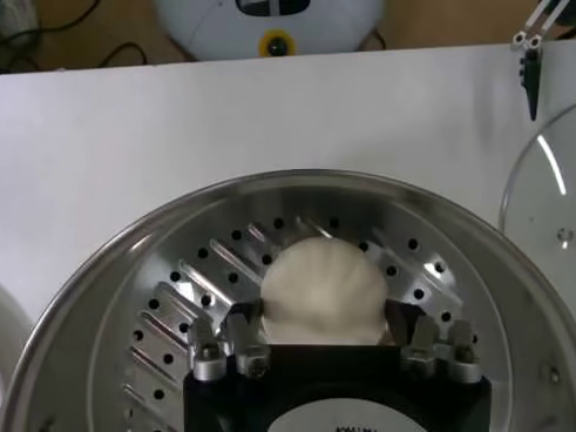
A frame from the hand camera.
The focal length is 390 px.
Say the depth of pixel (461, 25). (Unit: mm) 1095 mm.
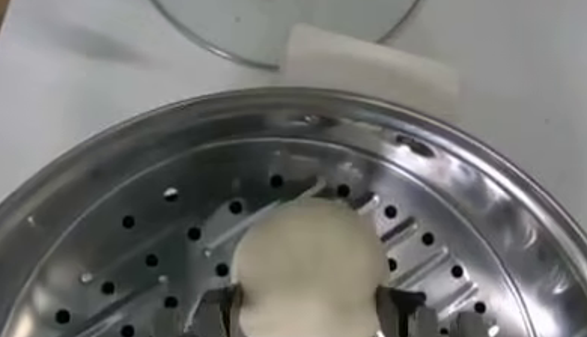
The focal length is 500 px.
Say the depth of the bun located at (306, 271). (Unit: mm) 228 mm.
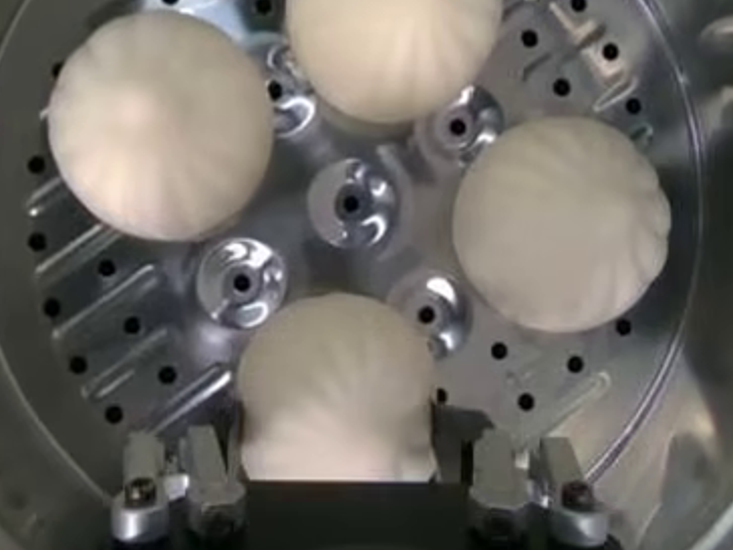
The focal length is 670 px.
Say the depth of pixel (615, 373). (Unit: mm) 276 mm.
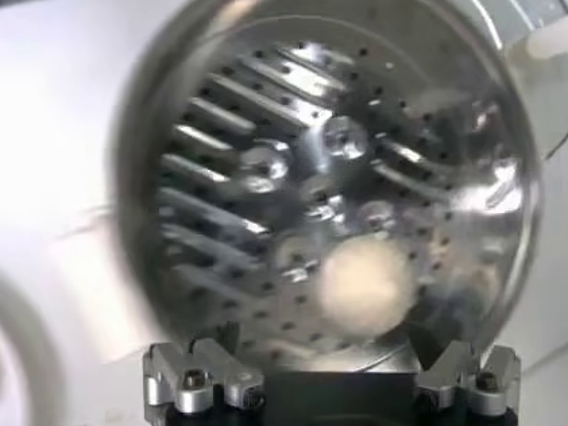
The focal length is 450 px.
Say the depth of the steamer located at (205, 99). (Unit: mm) 333 mm.
